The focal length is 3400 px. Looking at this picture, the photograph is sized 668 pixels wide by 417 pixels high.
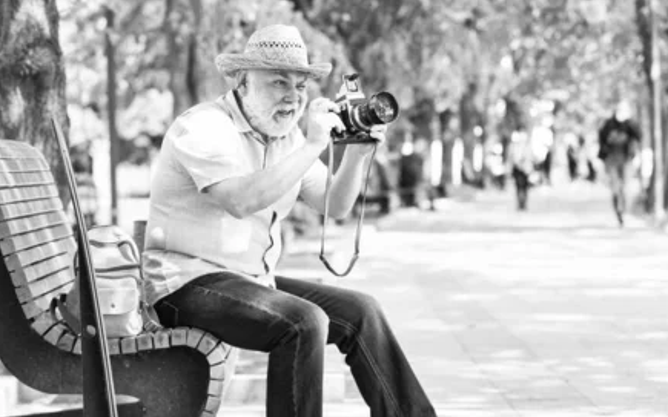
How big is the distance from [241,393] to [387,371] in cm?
422

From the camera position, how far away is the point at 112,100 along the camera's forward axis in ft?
121

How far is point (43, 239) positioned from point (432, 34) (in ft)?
100

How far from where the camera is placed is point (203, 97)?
95.5 ft

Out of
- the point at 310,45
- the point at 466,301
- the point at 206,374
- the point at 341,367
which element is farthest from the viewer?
the point at 310,45

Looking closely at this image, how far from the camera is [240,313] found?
11156mm

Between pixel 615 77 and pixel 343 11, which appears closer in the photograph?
pixel 343 11

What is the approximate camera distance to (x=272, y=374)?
37.6 ft

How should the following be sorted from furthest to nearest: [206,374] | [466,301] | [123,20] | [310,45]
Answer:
[123,20]
[310,45]
[466,301]
[206,374]

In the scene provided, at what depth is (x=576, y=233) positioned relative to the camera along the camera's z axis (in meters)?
45.9

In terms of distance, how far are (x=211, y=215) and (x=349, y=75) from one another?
680 mm

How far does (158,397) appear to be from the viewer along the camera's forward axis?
36.3 ft

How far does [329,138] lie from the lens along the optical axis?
11561 mm

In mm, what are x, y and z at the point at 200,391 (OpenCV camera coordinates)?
(-436, 599, 11081)

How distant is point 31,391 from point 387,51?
26574 millimetres

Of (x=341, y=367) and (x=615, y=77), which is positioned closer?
(x=341, y=367)

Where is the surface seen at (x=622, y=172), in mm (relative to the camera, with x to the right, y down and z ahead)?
(4166, -521, 49036)

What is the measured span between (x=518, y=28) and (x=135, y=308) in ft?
139

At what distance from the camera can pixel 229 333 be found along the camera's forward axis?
1116 cm

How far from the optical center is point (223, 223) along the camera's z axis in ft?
38.1

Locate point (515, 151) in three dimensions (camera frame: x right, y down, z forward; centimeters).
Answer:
(376, -120, 7052)

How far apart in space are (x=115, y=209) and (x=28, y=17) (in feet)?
69.3

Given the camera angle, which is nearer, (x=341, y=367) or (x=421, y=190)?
(x=341, y=367)
